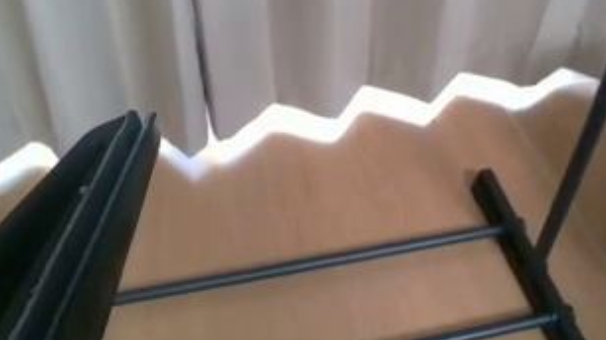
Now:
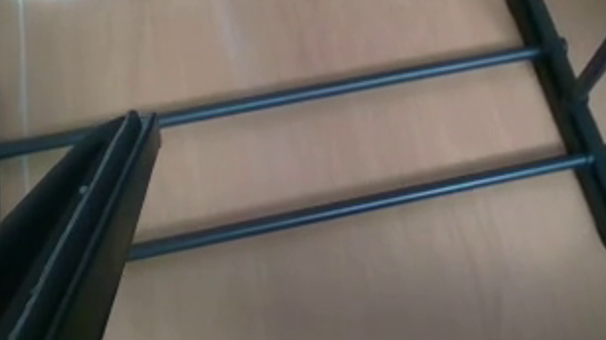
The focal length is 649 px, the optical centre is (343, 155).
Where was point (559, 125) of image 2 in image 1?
[525, 290]
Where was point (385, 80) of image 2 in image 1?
[370, 255]
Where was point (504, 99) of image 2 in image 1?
[475, 271]
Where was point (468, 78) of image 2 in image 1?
[442, 253]
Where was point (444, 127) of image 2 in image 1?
[424, 295]
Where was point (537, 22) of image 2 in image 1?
[498, 205]
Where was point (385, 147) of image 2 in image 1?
[372, 313]
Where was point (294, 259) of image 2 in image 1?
out of view
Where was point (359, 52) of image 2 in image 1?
[347, 234]
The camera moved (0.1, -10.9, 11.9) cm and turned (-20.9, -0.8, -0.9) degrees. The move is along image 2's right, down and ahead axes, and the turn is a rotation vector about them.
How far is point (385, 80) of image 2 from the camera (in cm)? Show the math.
In image 1: (370, 255)
Lens distortion: small
Without the rotation = (370, 255) rotated by (20.9, 0.8, 0.9) degrees = (380, 16)
Parallax in y = 16 - 80 = -64 px
Pixels from centre = 16 - 155 = -139 px
Depth = (focal length * move down - pixels from centre * move ahead) / parallax = (649 * (-10.9) - (-139) * 11.9) / (-64) = (-7074.1 - (-1654.1)) / (-64) = -5420 / (-64) = 84.7 cm
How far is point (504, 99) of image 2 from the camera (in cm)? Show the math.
In image 1: (475, 271)
Lens distortion: small
Without the rotation = (475, 271) rotated by (20.9, 0.8, 0.9) degrees = (485, 34)
Parallax in y = 34 - 99 = -65 px
Pixels from centre = 34 - 155 = -121 px
Depth = (focal length * move down - pixels from centre * move ahead) / parallax = (649 * (-10.9) - (-121) * 11.9) / (-65) = (-7074.1 - (-1439.9)) / (-65) = -5634.2 / (-65) = 86.7 cm
